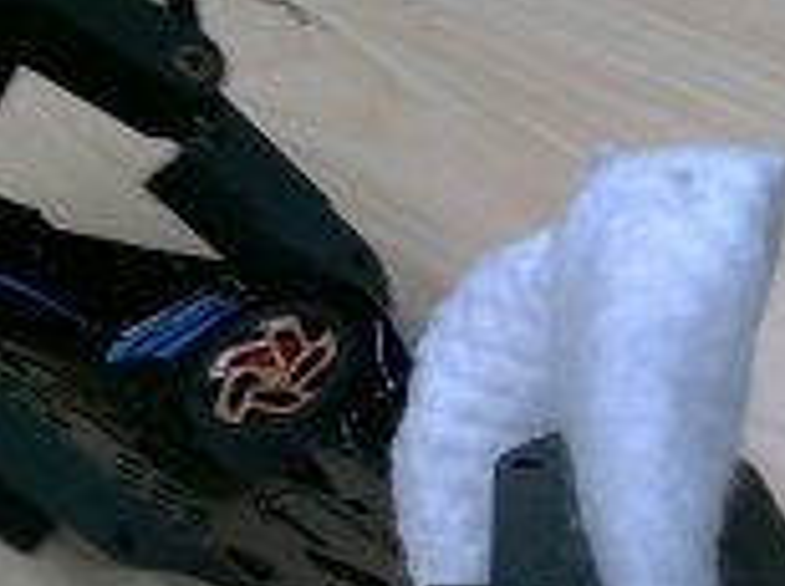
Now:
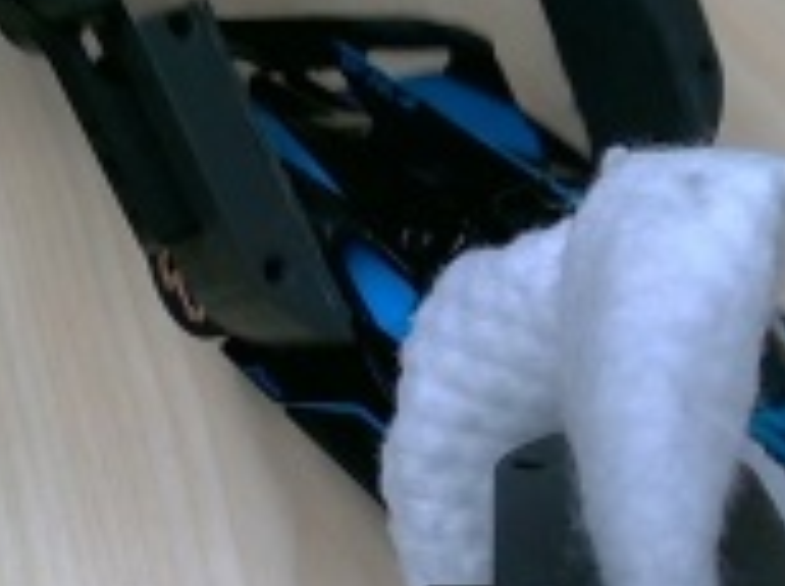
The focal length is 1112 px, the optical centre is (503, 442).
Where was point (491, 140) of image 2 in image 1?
moved
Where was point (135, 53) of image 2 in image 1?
moved
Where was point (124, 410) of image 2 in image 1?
out of view
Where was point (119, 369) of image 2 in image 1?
out of view
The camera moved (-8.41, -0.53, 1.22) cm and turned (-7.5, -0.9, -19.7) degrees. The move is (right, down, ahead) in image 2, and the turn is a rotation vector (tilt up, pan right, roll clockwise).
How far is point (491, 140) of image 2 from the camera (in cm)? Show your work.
In image 1: it moved, so can't triangulate
Depth: about 17.6 cm
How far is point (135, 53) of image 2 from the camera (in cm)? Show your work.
In image 1: it moved, so can't triangulate
Depth: about 11.8 cm
